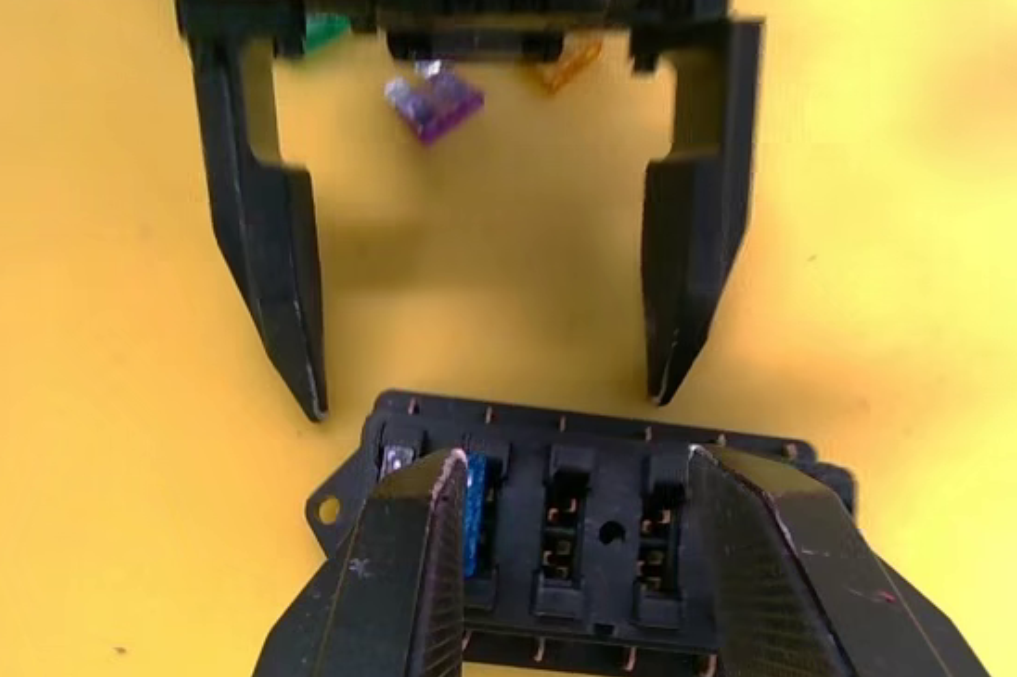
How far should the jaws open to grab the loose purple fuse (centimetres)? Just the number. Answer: 1.8
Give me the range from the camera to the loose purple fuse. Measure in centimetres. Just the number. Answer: 17.3
